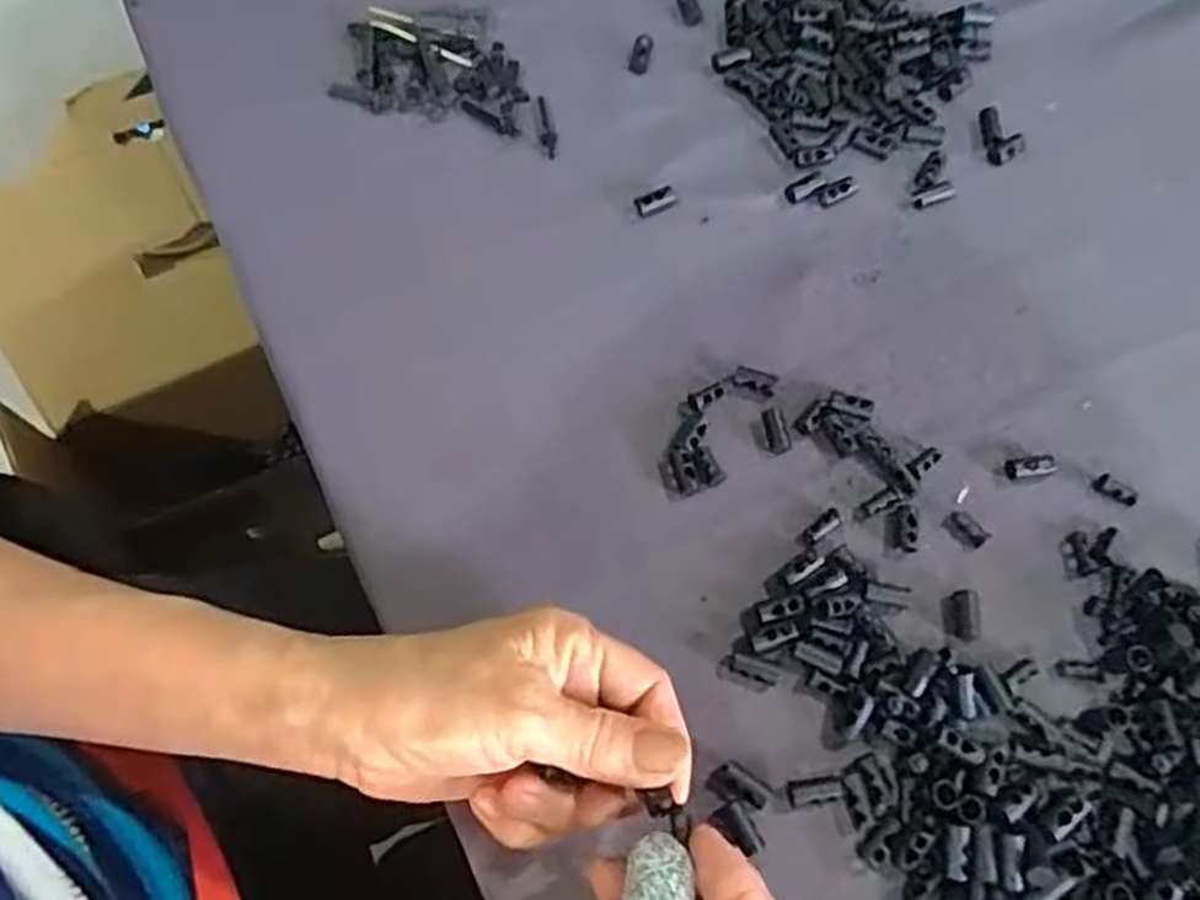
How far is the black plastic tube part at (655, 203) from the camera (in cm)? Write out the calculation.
Edge pixels: (635, 211), (676, 193)
Physical span: about 2.0 cm
Span in pixels = sqrt((676 - 635)^2 + (211 - 193)^2) = 45 px
Focal length: about 890 px
Distance = focal length * physical span / span in pixels = 890 * 2.0 / 45 = 39.6 cm
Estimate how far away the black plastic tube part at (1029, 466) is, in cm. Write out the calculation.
Edge pixels: (1002, 470), (1057, 464)
Physical span: about 2.2 cm
Span in pixels = sqrt((1057 - 1002)^2 + (470 - 464)^2) = 55 px
Distance = focal length * physical span / span in pixels = 890 * 2.2 / 55 = 35.6 cm
